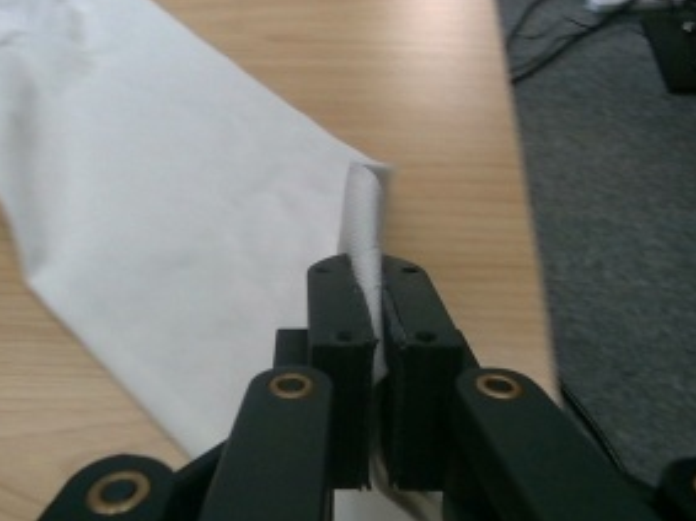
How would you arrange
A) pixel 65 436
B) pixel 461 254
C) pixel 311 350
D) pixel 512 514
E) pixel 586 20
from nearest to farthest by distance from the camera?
pixel 512 514 < pixel 311 350 < pixel 65 436 < pixel 461 254 < pixel 586 20

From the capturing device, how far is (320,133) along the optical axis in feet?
0.744

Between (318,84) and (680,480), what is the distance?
222 mm

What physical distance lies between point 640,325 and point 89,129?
2.953 feet

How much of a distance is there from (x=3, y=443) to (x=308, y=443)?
0.458 feet

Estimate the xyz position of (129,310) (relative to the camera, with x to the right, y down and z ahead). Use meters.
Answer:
(-0.075, 0.017, 0.179)

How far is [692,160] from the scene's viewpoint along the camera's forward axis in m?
1.110

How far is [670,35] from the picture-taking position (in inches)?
52.20

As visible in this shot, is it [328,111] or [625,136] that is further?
[625,136]

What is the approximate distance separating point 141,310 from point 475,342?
111 mm

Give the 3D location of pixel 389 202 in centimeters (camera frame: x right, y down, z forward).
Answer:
(1.5, -2.2, 20.3)

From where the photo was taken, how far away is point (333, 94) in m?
0.243

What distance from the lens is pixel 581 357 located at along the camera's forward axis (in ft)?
2.844

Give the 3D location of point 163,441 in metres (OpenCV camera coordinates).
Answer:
(-0.055, 0.053, 0.154)

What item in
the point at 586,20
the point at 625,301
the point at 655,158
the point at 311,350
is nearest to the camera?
the point at 311,350

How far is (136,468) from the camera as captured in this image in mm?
57

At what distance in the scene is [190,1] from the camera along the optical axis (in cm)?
30.8

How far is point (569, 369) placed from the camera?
2.812ft

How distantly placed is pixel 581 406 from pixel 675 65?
889 millimetres

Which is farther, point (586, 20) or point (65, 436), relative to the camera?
point (586, 20)

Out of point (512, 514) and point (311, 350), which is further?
point (311, 350)

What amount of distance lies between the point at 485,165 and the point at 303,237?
0.252 ft

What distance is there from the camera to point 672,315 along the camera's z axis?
2.962ft
